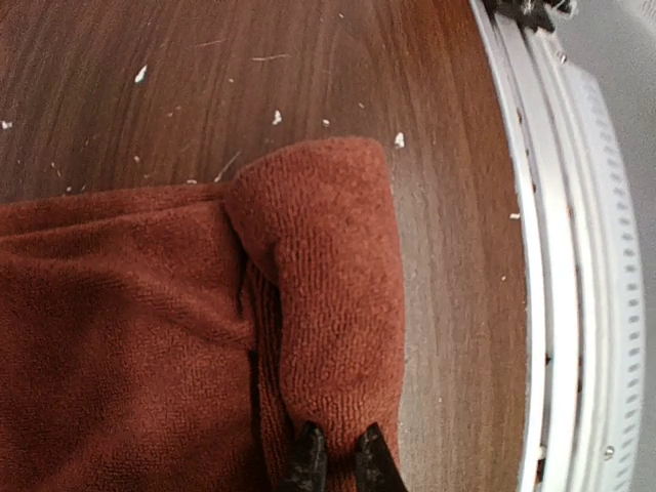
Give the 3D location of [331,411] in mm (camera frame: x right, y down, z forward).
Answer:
(-1, 40, 83)

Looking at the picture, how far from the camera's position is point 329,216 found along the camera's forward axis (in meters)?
0.092

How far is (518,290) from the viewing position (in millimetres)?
147

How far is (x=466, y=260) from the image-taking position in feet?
0.464

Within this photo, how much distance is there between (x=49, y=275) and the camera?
0.089 meters

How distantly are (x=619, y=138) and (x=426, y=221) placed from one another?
21.7cm

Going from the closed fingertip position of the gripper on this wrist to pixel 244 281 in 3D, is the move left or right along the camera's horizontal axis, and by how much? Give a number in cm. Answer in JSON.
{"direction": "left", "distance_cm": 3.1}

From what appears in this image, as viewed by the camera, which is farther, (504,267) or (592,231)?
(592,231)

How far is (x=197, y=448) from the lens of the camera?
0.095m

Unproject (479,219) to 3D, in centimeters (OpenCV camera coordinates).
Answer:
(6.5, -1.6, 14.7)

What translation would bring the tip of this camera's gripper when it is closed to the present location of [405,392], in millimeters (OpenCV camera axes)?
(25, -1, 31)

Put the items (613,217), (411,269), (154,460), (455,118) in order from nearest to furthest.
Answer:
(154,460)
(411,269)
(455,118)
(613,217)

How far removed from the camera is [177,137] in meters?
0.117

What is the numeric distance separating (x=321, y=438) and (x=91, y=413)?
79mm

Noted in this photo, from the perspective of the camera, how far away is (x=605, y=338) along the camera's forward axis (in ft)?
0.523

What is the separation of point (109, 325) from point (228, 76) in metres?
0.107

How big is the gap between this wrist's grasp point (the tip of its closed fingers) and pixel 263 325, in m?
0.041

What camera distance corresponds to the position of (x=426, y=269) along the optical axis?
0.443 feet

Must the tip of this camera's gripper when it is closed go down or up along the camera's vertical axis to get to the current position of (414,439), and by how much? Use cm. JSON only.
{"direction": "down", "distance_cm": 2.0}

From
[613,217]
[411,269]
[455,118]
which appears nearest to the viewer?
[411,269]

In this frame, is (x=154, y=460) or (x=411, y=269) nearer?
(x=154, y=460)

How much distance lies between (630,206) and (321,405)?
25.7 centimetres

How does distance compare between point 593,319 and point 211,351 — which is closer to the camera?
point 211,351

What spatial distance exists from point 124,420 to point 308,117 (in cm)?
13.2

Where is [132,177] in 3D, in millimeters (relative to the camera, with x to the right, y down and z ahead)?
(-76, -29, 110)

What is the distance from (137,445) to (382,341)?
0.280 ft

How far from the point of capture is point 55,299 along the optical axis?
0.293 feet
